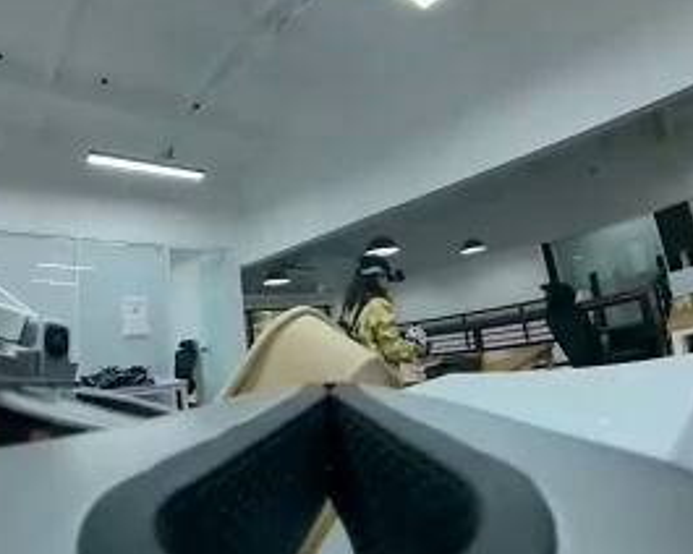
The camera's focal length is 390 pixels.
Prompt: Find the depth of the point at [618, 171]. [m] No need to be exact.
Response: Approx. 4.5 metres

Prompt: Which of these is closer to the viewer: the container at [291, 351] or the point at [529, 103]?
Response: The container at [291, 351]

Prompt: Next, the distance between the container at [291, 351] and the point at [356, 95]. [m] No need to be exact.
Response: Approx. 4.0 metres

